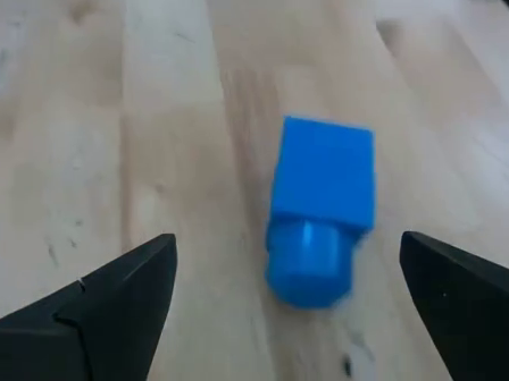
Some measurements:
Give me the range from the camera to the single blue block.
11.2 centimetres
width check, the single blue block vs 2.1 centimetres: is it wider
yes
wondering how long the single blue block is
6.4 centimetres
